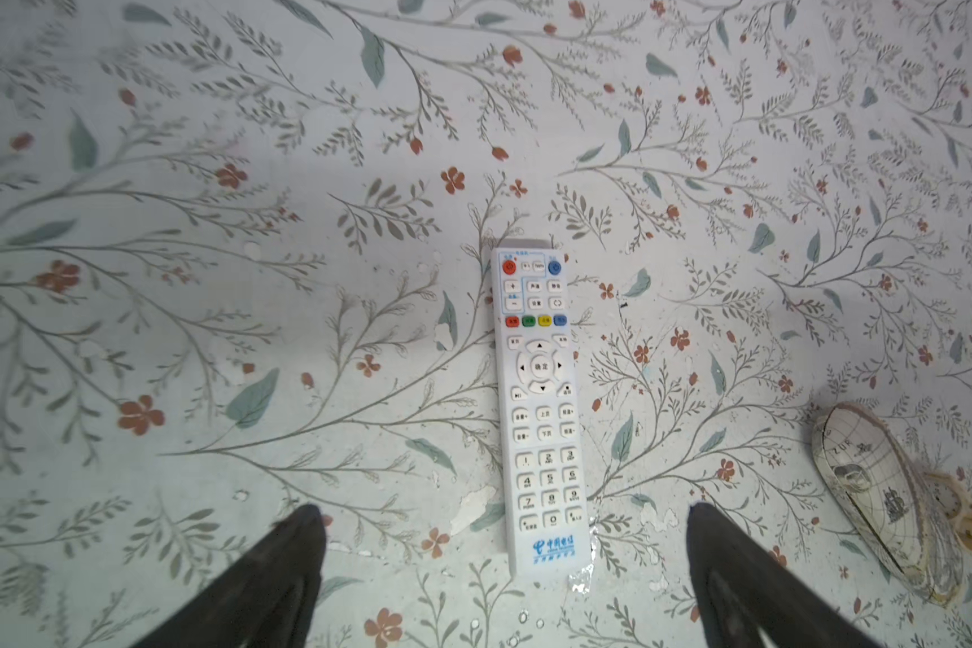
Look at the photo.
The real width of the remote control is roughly 48 mm.
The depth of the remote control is 233 mm.
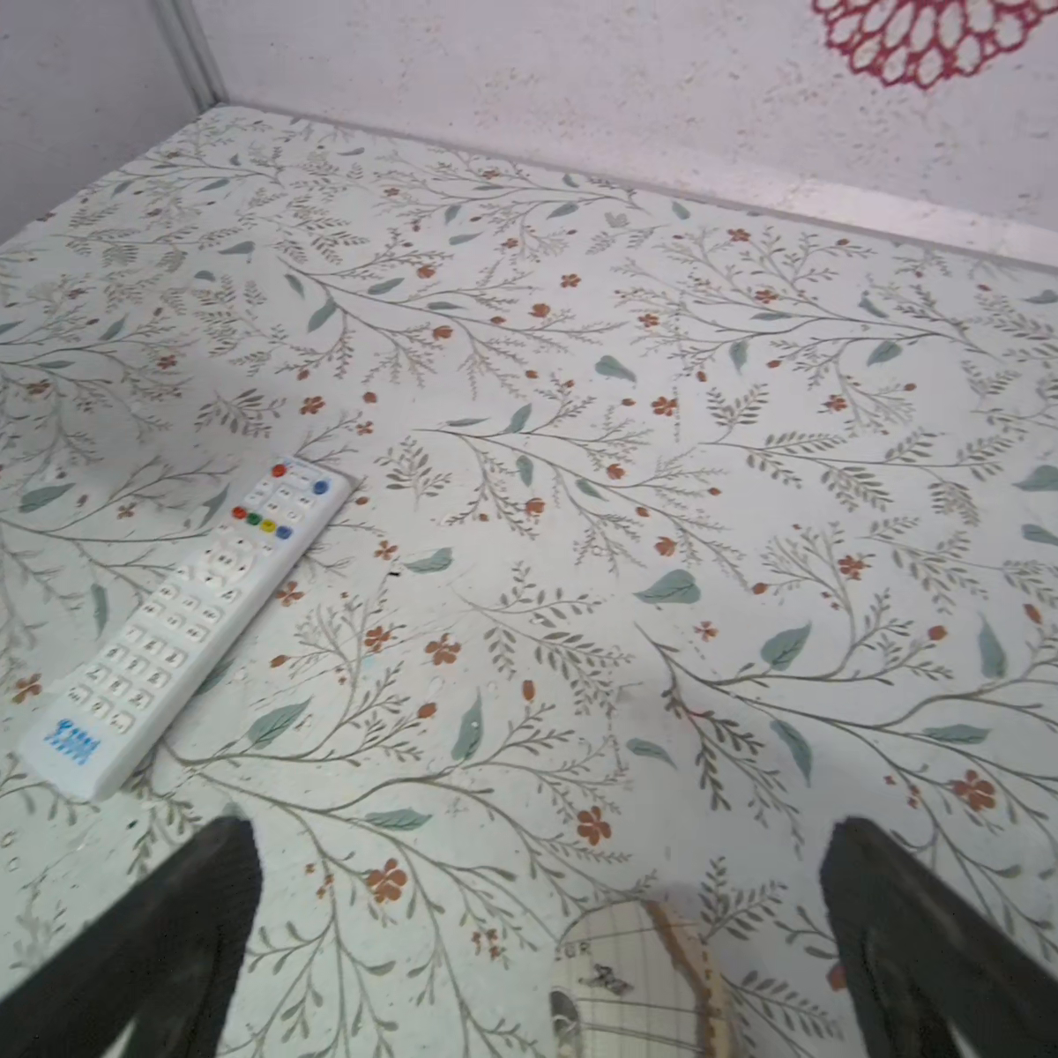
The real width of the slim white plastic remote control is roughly 48 mm.
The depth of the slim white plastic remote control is 274 mm.
